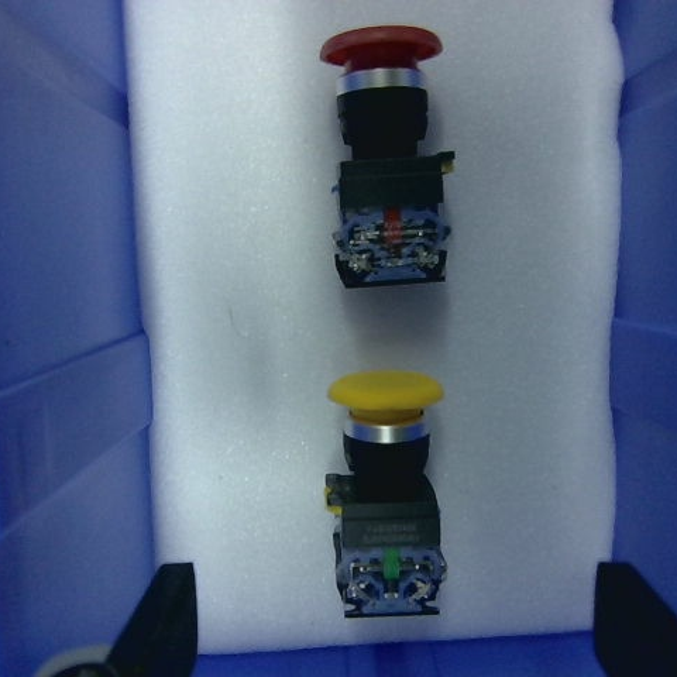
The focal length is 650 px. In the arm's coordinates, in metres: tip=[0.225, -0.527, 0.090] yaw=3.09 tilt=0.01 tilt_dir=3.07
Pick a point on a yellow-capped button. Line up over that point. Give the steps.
Yellow-capped button: at (385, 478)
Going straight down, the gripper lands at: (389, 510)
Error right in the image ~ 0.000 m
Error up in the image ~ 0.009 m
Image right, in the arm's axes = (cos(yaw), sin(yaw)) = (cos(3.09), sin(3.09)) = (-0.999, 0.052)
Image up, in the arm's axes = (-sin(yaw), cos(yaw)) = (-0.052, -0.999)
Move = error right * image right + error up * image up = 0.000 * (-0.999, 0.052) + 0.009 * (-0.052, -0.999) = (0.000, -0.009) m
Target = tip + move = (0.225, -0.527) + (0.000, -0.009) = (0.225, -0.536) m
Distance to move = sqrt(0.000**2 + (-0.009)**2) = 0.009 m
Lined up to begin with (within 0.02 m)? 0.009 < 0.02, so yes
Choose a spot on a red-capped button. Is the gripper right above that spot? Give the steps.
Red-capped button: at (382, 155)
Going straight down, the gripper lands at: (389, 510)
Error right in the image ~ -0.001 m
Error up in the image ~ 0.110 m
Image right, in the arm's axes = (cos(yaw), sin(yaw)) = (cos(3.09), sin(3.09)) = (-0.999, 0.052)
Image up, in the arm's axes = (-sin(yaw), cos(yaw)) = (-0.052, -0.999)
Move = error right * image right + error up * image up = -0.001 * (-0.999, 0.052) + 0.110 * (-0.052, -0.999) = (-0.005, -0.110) m
Target = tip + move = (0.225, -0.527) + (-0.005, -0.110) = (0.220, -0.637) m
Distance to move = sqrt((-0.005)**2 + (-0.110)**2) = 0.110 m
Lined up (within 0.02 m)? 0.110 >= 0.02, so no
